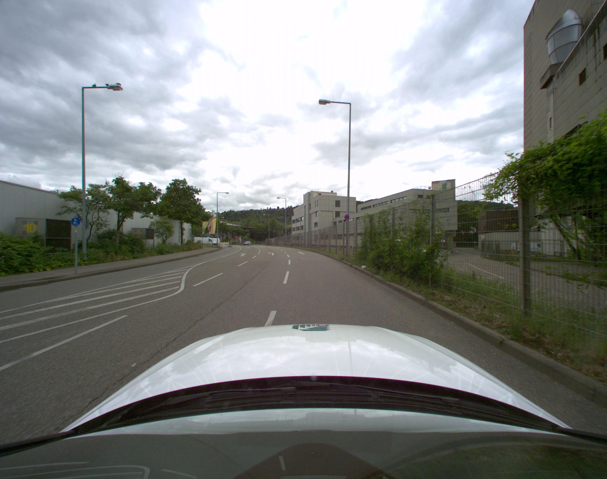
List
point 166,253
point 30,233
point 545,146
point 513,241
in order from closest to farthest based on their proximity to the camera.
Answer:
point 545,146
point 513,241
point 30,233
point 166,253

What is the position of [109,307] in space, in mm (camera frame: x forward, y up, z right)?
(5453, -1636, -4746)

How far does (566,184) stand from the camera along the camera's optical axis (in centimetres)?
285

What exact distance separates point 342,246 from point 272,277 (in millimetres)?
8614

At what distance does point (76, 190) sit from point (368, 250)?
19100 mm

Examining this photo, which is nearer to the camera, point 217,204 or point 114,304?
point 114,304

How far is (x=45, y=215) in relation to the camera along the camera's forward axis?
47.9ft

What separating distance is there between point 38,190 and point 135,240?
6.91m

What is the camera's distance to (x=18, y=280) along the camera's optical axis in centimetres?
940

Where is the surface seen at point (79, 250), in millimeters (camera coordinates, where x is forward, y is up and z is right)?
(15469, -826, -15555)

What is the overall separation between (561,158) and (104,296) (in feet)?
32.9

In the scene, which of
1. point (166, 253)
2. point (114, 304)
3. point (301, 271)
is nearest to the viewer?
point (114, 304)

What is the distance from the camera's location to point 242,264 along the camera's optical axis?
14925 millimetres

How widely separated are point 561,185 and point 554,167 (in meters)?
0.26

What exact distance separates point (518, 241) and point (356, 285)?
14.7ft

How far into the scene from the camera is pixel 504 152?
3.43 m

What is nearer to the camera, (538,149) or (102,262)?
(538,149)

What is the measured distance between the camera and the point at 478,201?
429 centimetres

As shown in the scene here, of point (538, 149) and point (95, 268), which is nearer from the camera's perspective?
point (538, 149)

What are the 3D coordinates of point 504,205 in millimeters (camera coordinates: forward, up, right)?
(3734, 538, 3230)

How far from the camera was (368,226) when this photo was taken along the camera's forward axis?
11315 mm

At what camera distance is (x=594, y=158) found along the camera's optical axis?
98.4 inches

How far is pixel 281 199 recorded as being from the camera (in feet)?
176
